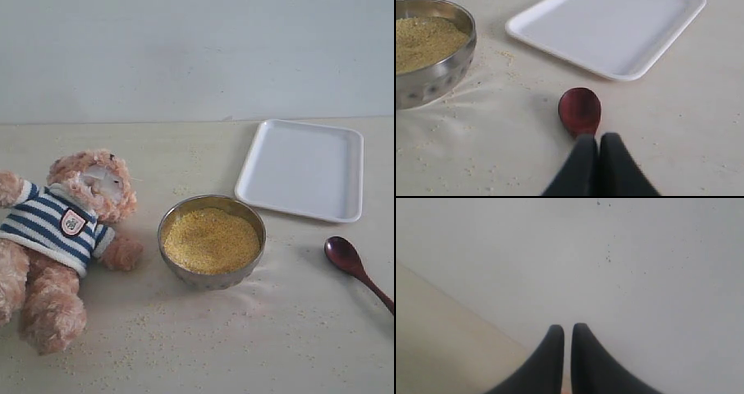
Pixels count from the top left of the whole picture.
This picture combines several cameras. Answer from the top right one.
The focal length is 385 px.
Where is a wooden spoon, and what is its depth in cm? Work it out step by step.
Position in the image: (581, 110)
Edges: (558, 113), (601, 113)
Apparent size = 601 - 558 = 43 px
Actual size: about 4.1 cm
Distance from the camera = focal length * actual size / apparent size = 385 * 4.1 / 43 = 36.7 cm
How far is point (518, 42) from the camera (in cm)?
48.4
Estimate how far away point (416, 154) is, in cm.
33.3
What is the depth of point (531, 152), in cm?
34.2
